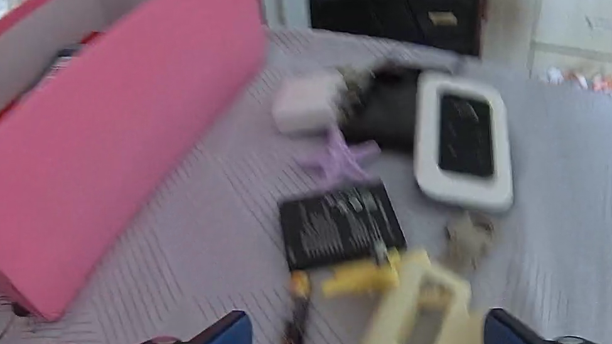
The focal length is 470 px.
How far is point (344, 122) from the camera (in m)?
0.309
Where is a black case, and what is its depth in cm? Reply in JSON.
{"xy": [398, 8], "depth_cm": 87.7}
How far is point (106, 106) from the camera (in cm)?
22.8
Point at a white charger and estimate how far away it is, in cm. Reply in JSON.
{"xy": [304, 105], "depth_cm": 30.8}
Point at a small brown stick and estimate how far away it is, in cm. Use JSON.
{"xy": [298, 312], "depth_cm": 22.6}
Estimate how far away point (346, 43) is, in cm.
40.0
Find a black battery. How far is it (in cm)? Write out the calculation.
Pixel: (342, 225)
Opposite edges: (281, 237), (396, 217)
Apparent size = √((396 - 281)² + (237 - 217)²) = 117 px
Real size ≈ 6.5 cm
Depth = focal length · real size / apparent size = 470 · 6.5 / 117 = 26.1 cm
